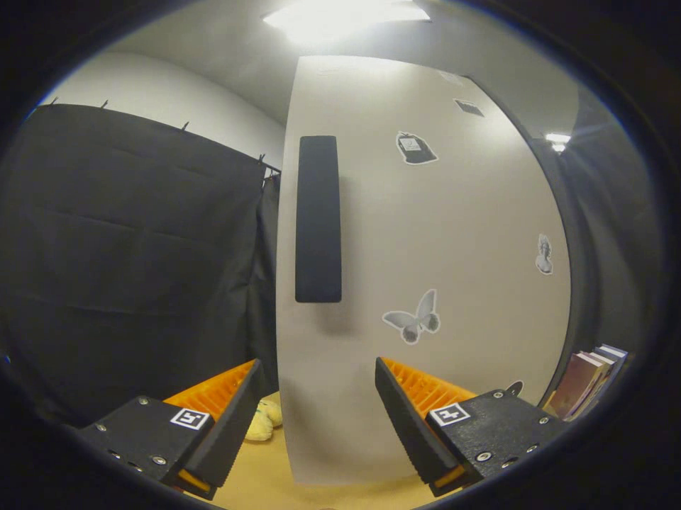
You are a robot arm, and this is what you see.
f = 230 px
the spot at pixel (137, 340)-the spot at pixel (205, 306) closer to camera: spot at pixel (137, 340)
deeper of the spot at pixel (257, 173) and the spot at pixel (147, 191): spot at pixel (257, 173)
range delta the spot at pixel (272, 227) minus the spot at pixel (253, 308) (centimetres): 17.4
real distance the spot at pixel (257, 173) to the spot at pixel (205, 306) (centimetres): 99.2
camera-to-spot at pixel (220, 244) distance (centimetres): 101.4
